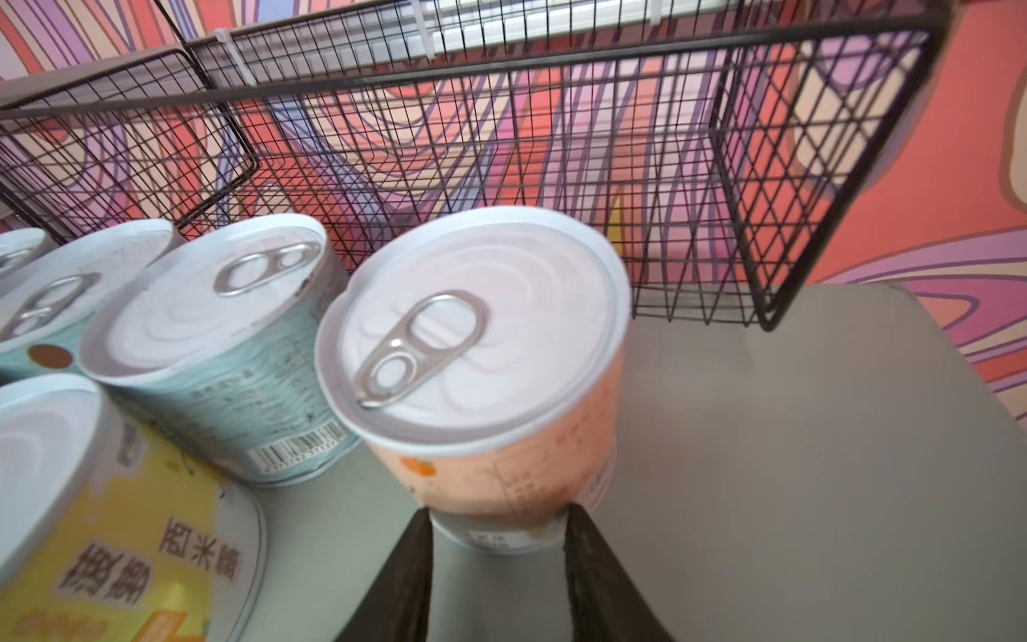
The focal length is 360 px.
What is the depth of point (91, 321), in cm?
11.3
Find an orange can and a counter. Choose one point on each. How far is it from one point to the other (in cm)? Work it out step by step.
Orange can: at (472, 344), depth ≈ 8.0 cm
Counter: at (779, 444), depth ≈ 10.9 cm
Difference in the image plane ≈ 9.7 cm
Depth difference = 10.9 - 8.0 = 2.9 cm
Distance = √(difference in the image plane² + depth difference²) = √(9.7² + 2.9²) = 10.1 cm
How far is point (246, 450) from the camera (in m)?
0.119
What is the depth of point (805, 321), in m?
0.136
